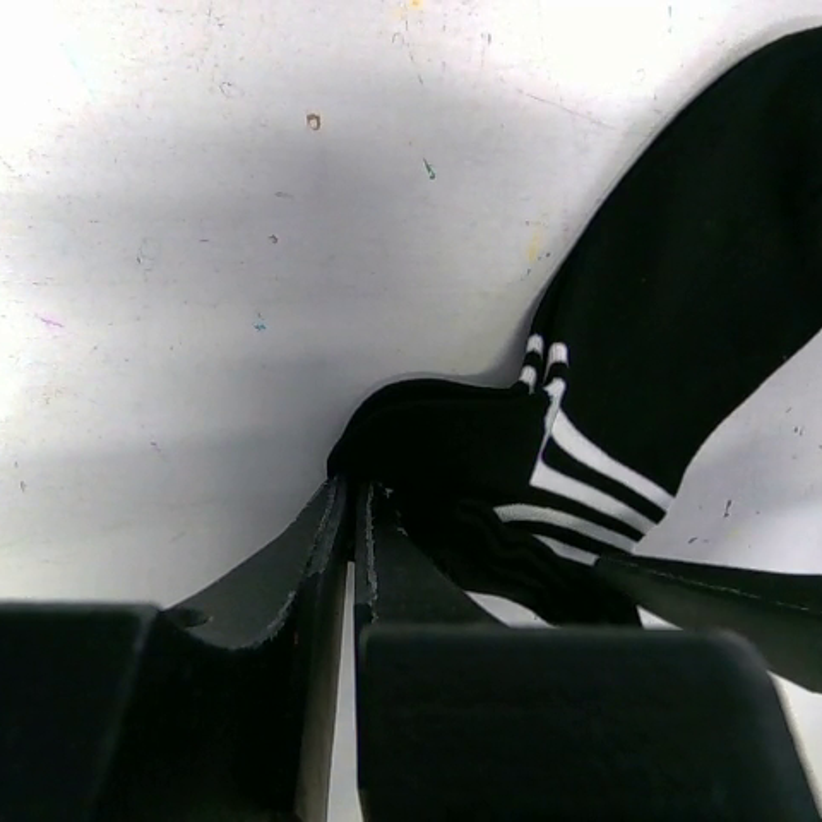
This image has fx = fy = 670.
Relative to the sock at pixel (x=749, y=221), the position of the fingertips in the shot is lower.
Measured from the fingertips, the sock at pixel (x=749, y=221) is 0.124 metres away.
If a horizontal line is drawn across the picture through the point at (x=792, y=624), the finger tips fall above it.
